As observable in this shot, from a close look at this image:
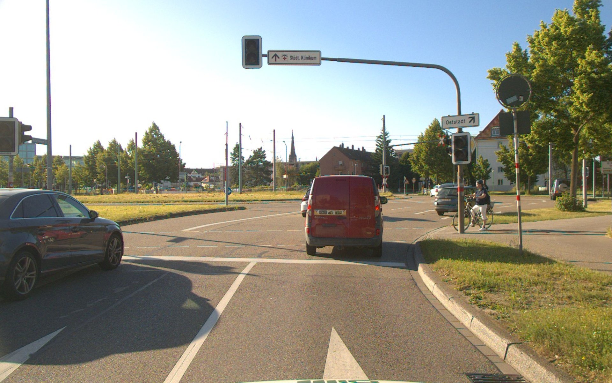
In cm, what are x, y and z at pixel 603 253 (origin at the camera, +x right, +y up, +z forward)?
(593, -126, 1044)

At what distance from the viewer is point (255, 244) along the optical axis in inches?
527

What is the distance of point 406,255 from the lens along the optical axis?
11708 millimetres

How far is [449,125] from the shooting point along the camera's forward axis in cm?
1713

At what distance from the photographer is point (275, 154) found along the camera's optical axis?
7173 cm

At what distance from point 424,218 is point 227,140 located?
12.8 meters

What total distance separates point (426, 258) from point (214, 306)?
200 inches

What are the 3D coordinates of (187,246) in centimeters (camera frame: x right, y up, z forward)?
(-307, -137, 1280)

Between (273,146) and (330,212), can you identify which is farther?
(273,146)

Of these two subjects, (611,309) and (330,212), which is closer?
(611,309)

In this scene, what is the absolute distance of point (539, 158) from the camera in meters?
67.9

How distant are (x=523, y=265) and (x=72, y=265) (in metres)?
7.34

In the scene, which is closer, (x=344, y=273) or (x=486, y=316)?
(x=486, y=316)

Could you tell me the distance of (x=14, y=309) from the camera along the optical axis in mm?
6318

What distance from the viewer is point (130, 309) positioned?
6.40m

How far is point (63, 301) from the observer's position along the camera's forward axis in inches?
263

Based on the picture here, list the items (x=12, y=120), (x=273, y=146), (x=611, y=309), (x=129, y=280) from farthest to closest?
(x=273, y=146) > (x=12, y=120) > (x=129, y=280) > (x=611, y=309)

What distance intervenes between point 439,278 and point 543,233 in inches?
343

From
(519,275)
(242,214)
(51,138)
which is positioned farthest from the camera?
(242,214)

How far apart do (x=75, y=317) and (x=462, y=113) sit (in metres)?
13.9

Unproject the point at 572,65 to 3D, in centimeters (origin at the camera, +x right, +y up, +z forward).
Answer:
(1241, 555, 2446)

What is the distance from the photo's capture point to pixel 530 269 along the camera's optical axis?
8382 mm

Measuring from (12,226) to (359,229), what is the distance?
646 cm
